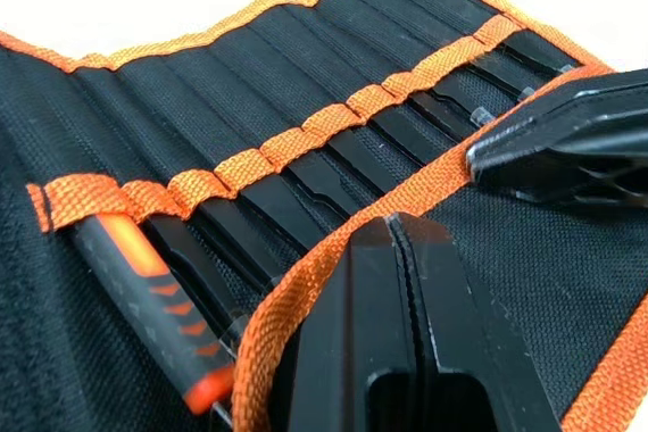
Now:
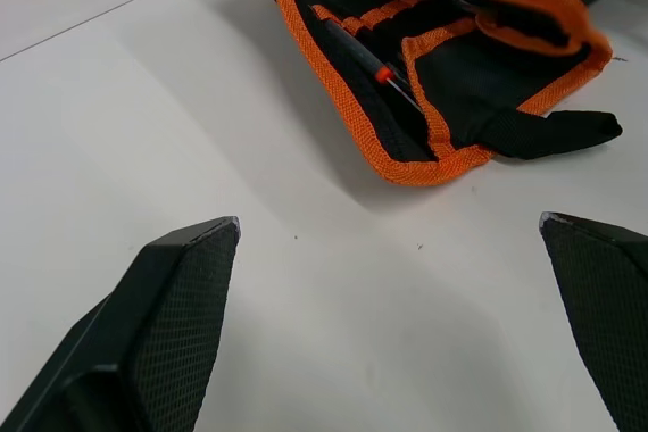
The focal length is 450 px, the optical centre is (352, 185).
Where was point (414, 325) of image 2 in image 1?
out of view
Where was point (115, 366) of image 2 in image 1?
on the gripper
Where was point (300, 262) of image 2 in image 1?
out of view
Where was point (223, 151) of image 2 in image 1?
out of view
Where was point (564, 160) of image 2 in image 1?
out of view
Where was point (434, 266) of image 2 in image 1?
out of view
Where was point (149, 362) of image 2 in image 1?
on the gripper
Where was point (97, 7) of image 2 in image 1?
out of view
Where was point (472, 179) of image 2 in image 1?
out of view
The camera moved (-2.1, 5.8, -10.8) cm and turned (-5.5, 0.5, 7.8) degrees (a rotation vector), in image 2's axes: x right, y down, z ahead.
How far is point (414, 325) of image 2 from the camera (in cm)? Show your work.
Match in image 1: out of view, so can't triangulate
Estimated depth ≈ 14.1 cm
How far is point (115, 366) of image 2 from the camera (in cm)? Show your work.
Match in image 1: it moves with the camera, so can't triangulate
Estimated depth ≈ 5.5 cm
